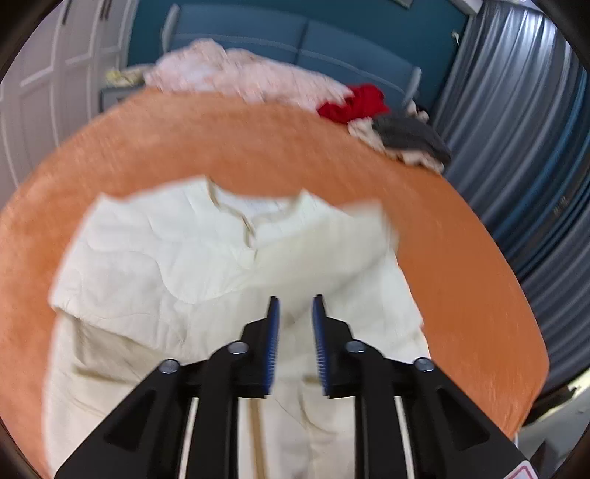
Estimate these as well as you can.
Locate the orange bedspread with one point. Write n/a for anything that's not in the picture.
column 461, row 235

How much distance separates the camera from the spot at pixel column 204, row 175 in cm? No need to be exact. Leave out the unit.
43

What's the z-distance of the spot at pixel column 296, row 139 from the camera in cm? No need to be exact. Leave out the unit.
69

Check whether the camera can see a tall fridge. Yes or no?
No

